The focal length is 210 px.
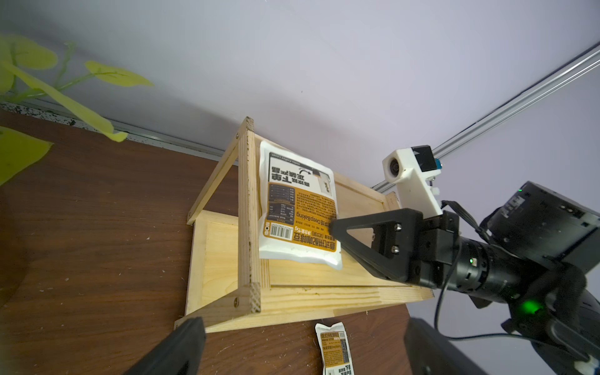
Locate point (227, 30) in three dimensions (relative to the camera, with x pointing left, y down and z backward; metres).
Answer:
(0.102, -0.220, -0.294)

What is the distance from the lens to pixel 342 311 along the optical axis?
0.220 metres

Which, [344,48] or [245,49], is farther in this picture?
[344,48]

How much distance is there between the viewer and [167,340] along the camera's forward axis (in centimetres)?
7.6

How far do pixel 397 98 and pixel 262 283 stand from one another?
46.4 centimetres

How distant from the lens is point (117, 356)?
0.248m

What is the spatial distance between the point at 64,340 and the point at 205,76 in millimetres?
366

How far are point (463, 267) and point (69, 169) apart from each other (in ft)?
1.629

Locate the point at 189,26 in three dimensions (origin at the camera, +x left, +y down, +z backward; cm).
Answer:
(14.9, -21.8, -28.4)

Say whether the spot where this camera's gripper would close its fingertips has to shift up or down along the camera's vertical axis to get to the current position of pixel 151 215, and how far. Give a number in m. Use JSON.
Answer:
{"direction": "up", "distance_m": 0.025}

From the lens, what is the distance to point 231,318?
158 mm

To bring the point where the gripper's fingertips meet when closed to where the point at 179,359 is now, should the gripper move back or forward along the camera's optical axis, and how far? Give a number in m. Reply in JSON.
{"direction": "back", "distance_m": 0.021}

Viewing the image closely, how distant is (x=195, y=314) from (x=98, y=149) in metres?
0.293

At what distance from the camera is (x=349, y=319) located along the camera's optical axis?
1.633ft

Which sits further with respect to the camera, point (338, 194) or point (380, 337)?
point (380, 337)

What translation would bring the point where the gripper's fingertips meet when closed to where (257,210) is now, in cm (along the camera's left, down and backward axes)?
(3.7, -4.0, -8.5)

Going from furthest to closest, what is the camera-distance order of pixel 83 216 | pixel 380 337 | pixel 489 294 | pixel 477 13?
1. pixel 380 337
2. pixel 477 13
3. pixel 83 216
4. pixel 489 294

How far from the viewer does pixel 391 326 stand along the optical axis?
582 mm

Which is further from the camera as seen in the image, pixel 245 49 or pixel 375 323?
pixel 375 323

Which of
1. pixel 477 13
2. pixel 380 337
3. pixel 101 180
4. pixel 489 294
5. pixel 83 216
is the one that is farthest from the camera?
pixel 380 337

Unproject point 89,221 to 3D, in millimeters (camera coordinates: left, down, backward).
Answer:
(286, 29, -285)

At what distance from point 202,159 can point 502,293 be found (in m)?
0.487

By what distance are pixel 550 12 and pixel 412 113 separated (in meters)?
0.243

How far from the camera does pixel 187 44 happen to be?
0.301 metres

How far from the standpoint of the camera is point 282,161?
224mm

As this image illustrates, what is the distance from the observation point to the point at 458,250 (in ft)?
0.577

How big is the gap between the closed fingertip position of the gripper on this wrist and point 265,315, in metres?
0.077
